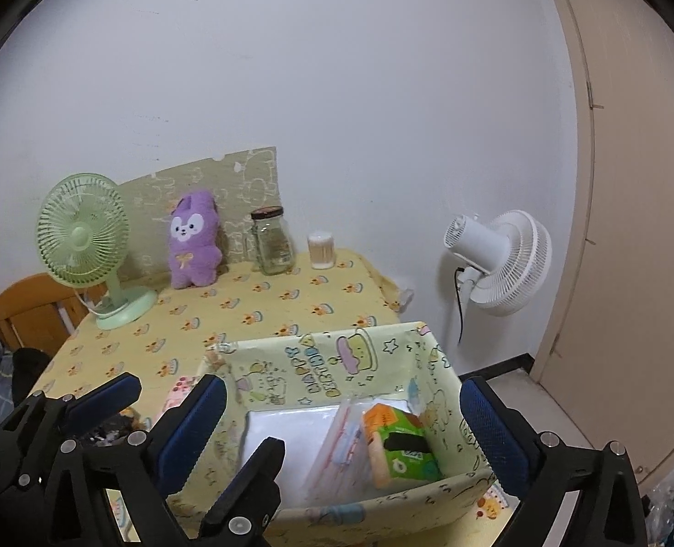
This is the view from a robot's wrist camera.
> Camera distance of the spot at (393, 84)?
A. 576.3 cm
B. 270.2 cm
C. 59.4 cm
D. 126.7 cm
C
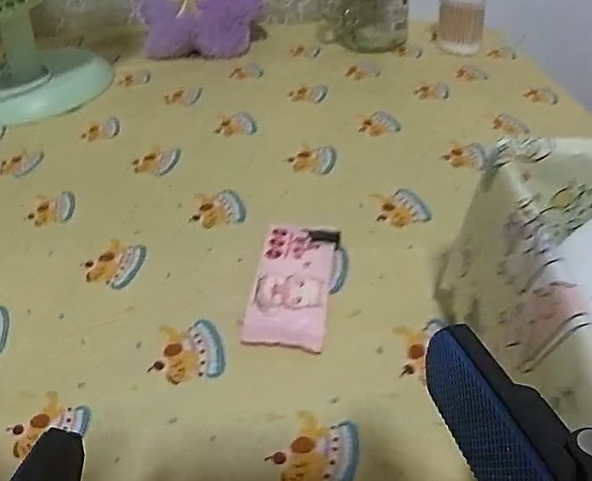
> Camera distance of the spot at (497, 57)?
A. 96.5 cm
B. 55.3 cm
B
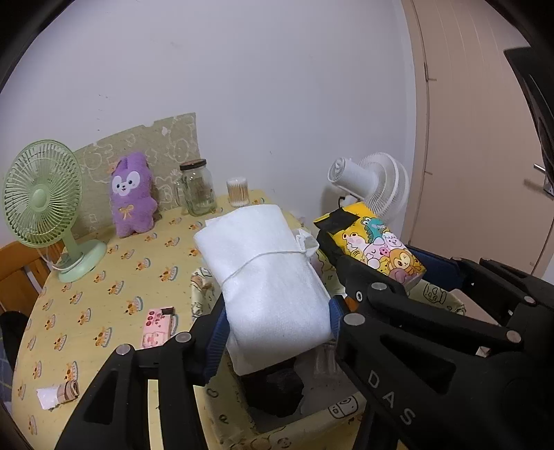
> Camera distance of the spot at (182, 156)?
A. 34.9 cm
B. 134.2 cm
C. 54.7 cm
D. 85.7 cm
C
